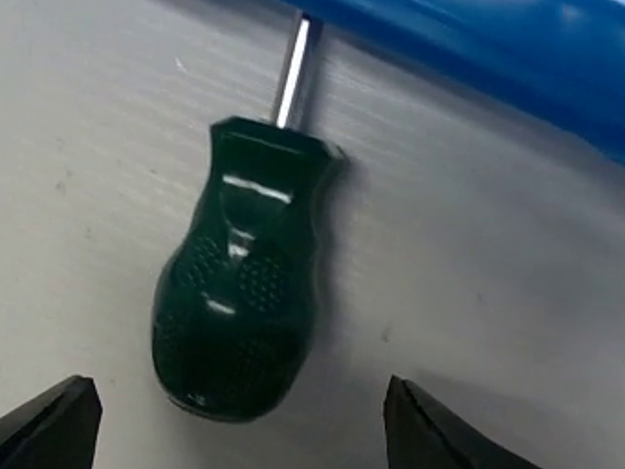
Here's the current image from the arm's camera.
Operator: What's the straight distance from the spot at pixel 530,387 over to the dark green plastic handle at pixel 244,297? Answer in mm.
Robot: about 67 millimetres
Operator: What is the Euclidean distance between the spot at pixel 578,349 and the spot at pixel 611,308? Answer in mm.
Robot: about 11 millimetres
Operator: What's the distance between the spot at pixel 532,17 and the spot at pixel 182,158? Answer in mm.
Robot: about 91 millimetres
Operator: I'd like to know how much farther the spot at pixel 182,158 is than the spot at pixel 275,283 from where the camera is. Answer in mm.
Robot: about 26 millimetres
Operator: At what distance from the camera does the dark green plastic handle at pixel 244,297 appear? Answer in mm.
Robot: about 136 millimetres
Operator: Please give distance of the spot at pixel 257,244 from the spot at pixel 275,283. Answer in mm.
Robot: about 8 millimetres
